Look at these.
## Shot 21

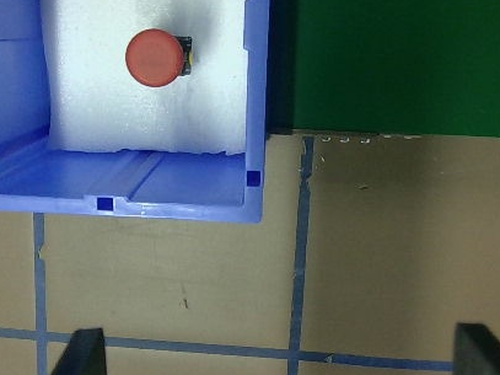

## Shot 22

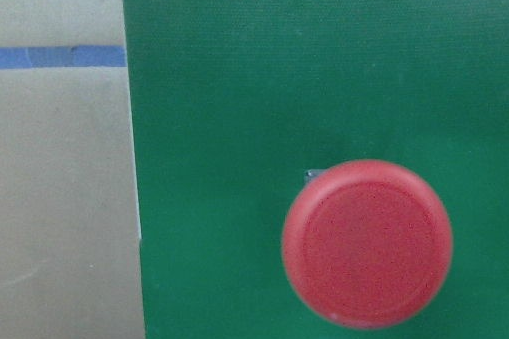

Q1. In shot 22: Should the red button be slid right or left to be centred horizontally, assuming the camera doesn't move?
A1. Left.

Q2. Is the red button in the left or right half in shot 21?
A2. Left.

